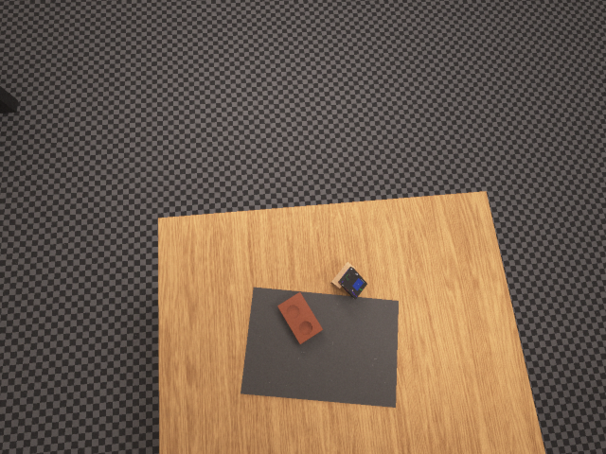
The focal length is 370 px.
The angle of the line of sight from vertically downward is 14 degrees.
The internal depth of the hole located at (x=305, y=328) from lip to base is 0.01 m.
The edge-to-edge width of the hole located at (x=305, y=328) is 0.04 m.
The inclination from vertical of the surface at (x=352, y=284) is 53 degrees.
